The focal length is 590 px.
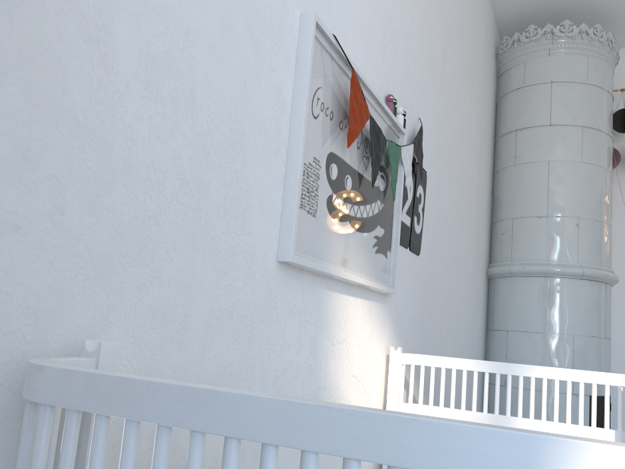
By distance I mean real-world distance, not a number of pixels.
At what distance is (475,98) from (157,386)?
117 inches

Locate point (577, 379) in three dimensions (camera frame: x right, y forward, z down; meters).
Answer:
(0.71, 1.57, 0.39)

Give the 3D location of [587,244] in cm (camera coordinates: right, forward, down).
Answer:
(156, 333, 6)

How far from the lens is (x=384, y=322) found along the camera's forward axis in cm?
170

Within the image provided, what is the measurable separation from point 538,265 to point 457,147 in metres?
1.05

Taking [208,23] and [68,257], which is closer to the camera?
[68,257]

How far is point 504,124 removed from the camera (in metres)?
3.70

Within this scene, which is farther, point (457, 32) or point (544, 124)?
point (544, 124)

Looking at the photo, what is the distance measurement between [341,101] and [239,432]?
0.99 meters

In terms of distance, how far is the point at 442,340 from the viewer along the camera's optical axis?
2.44m

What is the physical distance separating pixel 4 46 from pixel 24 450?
0.37 meters

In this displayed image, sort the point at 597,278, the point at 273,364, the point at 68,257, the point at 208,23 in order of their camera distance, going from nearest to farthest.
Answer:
the point at 68,257, the point at 208,23, the point at 273,364, the point at 597,278

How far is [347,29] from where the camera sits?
139cm

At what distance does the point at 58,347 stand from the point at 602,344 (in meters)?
3.30

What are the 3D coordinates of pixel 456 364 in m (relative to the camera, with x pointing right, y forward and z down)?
(0.42, 1.71, 0.38)

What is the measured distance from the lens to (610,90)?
3.56m

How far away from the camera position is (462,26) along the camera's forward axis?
2739 mm

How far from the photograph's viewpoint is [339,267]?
1.31m

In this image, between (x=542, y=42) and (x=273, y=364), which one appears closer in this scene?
(x=273, y=364)

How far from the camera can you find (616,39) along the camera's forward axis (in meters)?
3.61

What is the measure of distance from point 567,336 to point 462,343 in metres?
0.76

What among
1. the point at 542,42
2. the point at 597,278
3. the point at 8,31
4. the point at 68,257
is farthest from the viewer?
the point at 542,42

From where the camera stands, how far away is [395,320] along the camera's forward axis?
1.80 metres
